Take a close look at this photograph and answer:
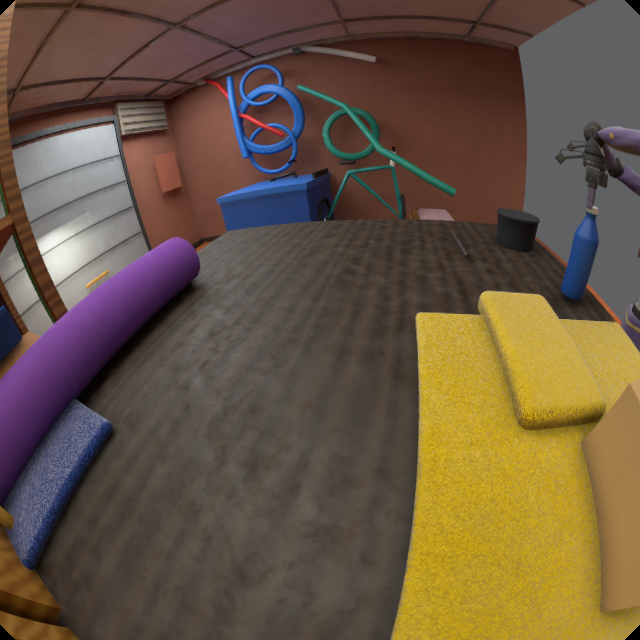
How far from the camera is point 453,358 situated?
1.355ft

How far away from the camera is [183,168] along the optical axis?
3.81 meters

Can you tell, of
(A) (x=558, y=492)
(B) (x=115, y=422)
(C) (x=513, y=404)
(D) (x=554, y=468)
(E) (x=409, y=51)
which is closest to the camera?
(A) (x=558, y=492)

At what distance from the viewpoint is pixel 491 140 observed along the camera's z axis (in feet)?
8.28

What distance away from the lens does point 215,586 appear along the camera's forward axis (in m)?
0.18

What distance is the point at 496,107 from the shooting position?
7.221ft

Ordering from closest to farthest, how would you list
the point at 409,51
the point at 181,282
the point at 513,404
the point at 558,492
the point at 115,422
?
the point at 558,492 → the point at 513,404 → the point at 115,422 → the point at 181,282 → the point at 409,51

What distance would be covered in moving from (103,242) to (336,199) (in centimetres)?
301.8

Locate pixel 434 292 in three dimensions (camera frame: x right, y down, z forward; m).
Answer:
(0.291, -0.070, 0.633)

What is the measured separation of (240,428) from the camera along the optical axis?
1.269 feet

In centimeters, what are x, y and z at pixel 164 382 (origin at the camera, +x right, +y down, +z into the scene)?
(-33.0, 13.3, 48.9)

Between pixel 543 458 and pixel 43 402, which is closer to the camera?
pixel 543 458

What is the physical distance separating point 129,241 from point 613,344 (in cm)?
433.6

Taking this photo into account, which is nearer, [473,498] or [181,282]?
[473,498]

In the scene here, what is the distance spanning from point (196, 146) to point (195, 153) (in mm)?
130

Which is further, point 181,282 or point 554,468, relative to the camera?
point 181,282

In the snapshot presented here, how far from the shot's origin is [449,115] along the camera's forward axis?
2.51m

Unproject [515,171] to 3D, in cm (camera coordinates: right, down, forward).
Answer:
(278.3, -211.4, 265.1)

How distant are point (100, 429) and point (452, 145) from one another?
13.668ft

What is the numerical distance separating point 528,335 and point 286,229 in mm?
1153

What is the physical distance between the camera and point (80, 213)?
6.823 feet

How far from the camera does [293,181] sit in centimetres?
283.1

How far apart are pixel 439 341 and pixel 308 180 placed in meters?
2.76
